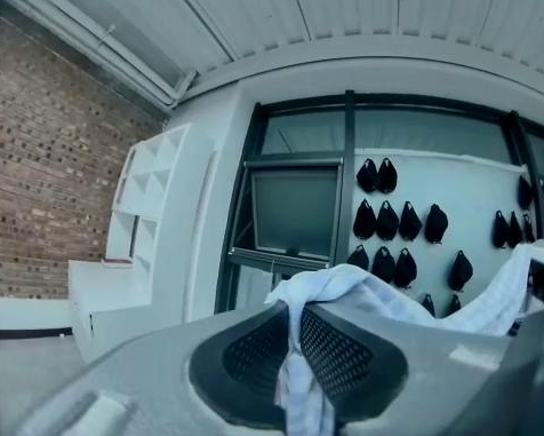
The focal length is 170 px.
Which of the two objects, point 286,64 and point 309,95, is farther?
point 309,95

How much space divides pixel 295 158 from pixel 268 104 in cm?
83.2

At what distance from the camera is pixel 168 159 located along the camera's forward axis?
45.47 inches

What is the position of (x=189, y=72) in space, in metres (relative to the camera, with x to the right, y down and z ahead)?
(-0.998, -1.639, 1.555)

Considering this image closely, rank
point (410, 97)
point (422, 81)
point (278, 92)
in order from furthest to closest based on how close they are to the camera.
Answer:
point (278, 92), point (410, 97), point (422, 81)

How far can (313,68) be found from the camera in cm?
113.4

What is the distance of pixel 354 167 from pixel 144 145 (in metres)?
1.852

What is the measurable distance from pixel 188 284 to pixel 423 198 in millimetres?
1815

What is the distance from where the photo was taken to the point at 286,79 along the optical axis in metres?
1.298

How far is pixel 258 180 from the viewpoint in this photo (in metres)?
1.626

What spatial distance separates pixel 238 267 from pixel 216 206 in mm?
613

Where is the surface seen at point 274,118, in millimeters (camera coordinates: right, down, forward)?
(11, -1095, 1748)

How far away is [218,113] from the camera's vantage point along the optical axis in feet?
4.808

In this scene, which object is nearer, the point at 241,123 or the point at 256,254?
the point at 256,254

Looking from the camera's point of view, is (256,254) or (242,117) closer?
(256,254)

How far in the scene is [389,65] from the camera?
86.8 cm

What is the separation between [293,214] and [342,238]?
0.541 m

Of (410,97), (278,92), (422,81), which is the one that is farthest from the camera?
(278,92)

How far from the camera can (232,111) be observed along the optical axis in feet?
4.532

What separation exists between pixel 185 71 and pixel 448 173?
279.3 centimetres

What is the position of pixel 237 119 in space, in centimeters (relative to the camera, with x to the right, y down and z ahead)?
(-33.0, -88.1, 143.4)

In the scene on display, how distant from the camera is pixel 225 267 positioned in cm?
145.3

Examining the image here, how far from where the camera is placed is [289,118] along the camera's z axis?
1663mm
